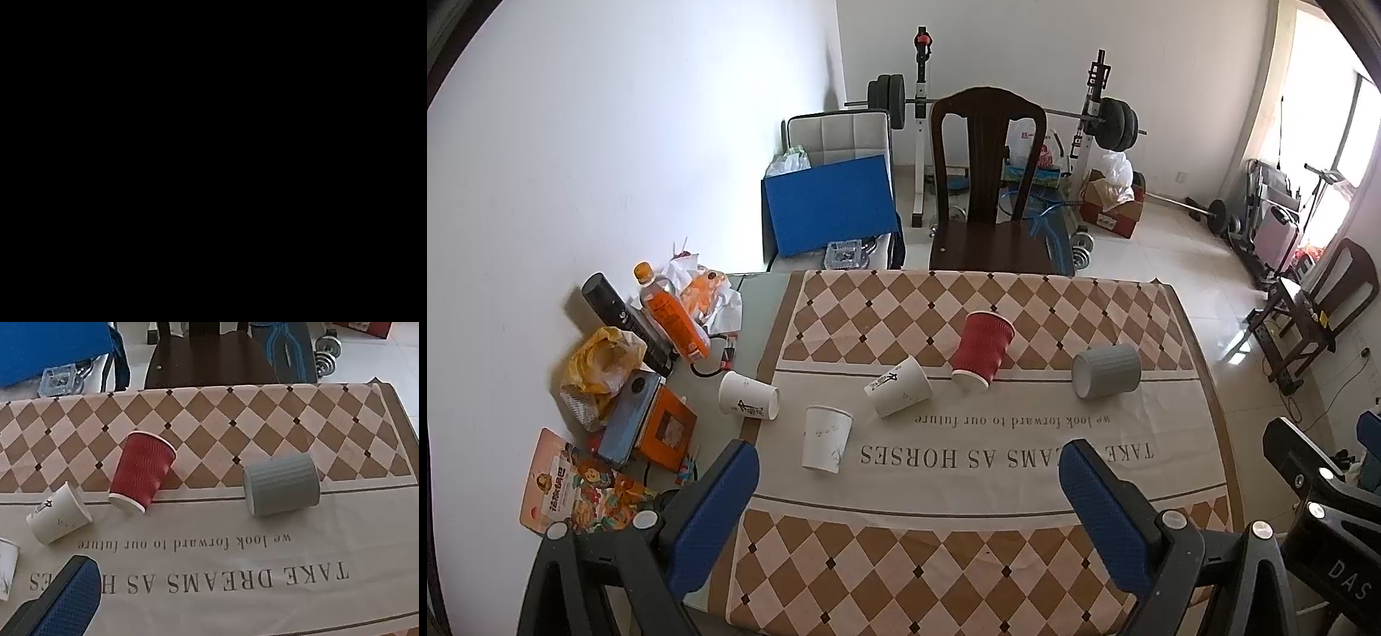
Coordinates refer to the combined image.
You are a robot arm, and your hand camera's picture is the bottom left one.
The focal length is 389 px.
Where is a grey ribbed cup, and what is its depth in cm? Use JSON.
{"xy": [281, 485], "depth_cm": 56.1}
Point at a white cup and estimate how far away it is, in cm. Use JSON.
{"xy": [58, 514], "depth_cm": 51.2}
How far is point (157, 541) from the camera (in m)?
0.57
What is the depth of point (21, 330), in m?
1.08
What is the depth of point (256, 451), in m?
0.69
